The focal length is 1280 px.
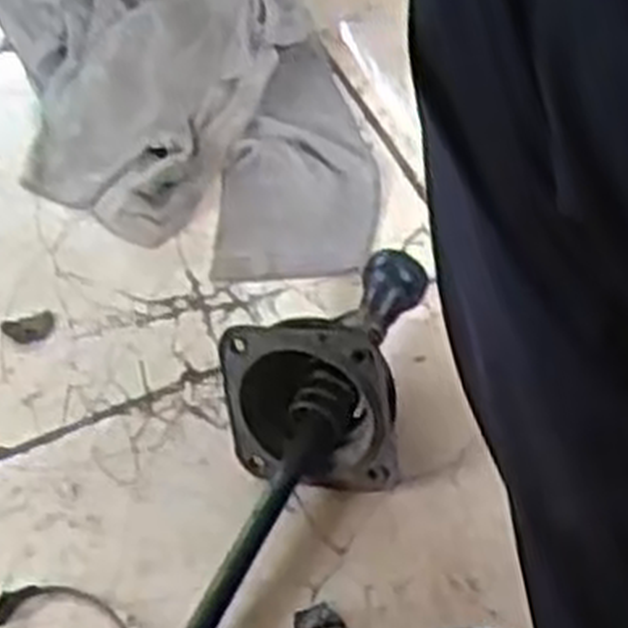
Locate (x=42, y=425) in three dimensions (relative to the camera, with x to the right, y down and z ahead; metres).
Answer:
(-0.172, 0.071, 0.819)

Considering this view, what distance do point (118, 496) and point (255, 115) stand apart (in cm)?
31.4

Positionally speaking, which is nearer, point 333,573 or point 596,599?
point 596,599

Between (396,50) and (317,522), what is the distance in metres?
0.420

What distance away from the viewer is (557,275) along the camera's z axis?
0.426m

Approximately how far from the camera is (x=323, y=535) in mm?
745

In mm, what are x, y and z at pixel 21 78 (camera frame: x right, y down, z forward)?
(-226, -181, 1029)

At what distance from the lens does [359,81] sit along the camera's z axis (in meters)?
0.993

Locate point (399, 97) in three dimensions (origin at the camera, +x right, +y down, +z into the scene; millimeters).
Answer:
(64, -160, 974)

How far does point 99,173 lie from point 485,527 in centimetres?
39.0

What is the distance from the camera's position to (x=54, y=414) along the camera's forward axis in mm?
822

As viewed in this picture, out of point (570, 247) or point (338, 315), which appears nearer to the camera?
point (570, 247)

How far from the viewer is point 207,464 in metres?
0.786

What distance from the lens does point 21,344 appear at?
85.6 cm

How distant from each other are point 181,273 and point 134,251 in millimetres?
40

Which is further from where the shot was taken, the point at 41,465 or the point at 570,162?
the point at 41,465

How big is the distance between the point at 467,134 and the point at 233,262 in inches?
17.30

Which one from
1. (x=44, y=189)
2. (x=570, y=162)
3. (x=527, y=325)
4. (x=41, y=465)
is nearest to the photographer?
(x=570, y=162)

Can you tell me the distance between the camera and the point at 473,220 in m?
0.469

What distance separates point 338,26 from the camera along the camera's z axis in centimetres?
102.9

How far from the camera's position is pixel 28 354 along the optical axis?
2.795 ft

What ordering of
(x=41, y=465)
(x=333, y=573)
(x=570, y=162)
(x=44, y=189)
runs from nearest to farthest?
(x=570, y=162)
(x=333, y=573)
(x=41, y=465)
(x=44, y=189)

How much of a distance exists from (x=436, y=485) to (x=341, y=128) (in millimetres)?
315
